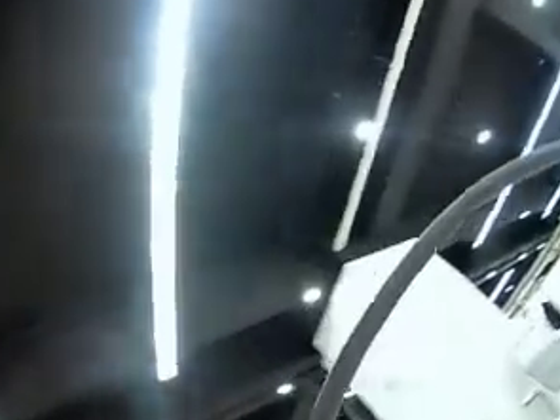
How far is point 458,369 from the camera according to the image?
255.1 centimetres

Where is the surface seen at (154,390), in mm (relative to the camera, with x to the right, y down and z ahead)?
(-1186, 1610, 3303)

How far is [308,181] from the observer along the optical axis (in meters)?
3.178

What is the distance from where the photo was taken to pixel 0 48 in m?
1.529

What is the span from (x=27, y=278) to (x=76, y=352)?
81.1 cm

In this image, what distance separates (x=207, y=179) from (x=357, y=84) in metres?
1.318

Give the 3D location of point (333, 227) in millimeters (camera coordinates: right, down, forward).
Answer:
(476, 149, 3605)

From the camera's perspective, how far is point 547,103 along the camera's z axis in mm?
4360

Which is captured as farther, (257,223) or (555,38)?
(555,38)

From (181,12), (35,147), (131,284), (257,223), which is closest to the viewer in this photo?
(181,12)

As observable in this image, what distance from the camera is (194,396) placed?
3575 millimetres

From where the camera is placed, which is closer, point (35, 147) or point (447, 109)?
point (35, 147)

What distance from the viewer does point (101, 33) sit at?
5.929 ft

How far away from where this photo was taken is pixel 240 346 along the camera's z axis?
142.30 inches

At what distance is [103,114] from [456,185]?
3.741 metres

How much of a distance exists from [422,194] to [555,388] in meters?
2.518

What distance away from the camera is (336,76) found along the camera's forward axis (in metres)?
2.793

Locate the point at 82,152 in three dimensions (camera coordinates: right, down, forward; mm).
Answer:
(-1086, -384, 2062)

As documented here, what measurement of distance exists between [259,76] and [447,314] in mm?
2337

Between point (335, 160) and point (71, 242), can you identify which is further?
point (335, 160)

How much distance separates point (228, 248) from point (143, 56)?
1613mm

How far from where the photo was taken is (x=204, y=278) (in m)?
3.056

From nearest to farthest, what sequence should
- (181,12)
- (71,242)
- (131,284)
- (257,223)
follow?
(181,12)
(71,242)
(131,284)
(257,223)
